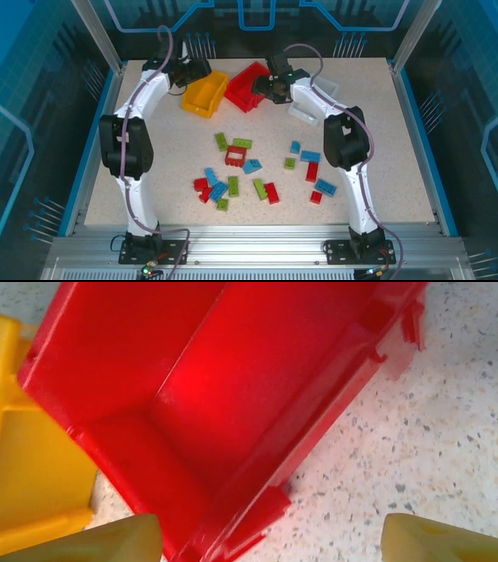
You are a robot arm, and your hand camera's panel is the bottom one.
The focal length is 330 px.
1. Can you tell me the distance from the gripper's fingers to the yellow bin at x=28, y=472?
approximately 161 millimetres
